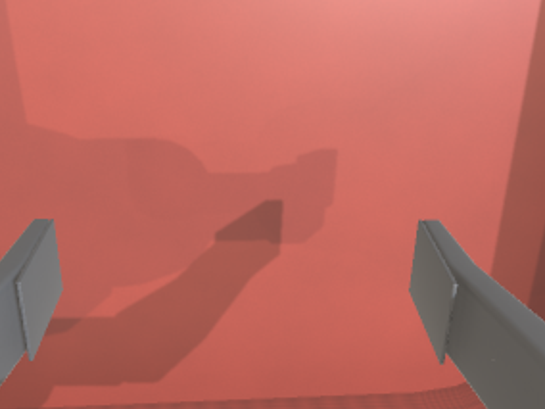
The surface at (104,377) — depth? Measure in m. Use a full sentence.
In camera coordinates, the surface at (104,377) has a depth of 0.224 meters.
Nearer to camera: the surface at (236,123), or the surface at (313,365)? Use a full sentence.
Of the two, the surface at (236,123) and the surface at (313,365), the one nearest the camera is the surface at (236,123).
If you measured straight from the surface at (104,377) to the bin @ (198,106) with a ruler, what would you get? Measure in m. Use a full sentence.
Measured in 3D, the distance from the surface at (104,377) to the bin @ (198,106) is 0.104 meters.
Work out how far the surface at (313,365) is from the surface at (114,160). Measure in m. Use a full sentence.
The surface at (313,365) and the surface at (114,160) are 0.100 meters apart.
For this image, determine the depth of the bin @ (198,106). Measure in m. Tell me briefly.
The bin @ (198,106) is at a depth of 0.181 meters.
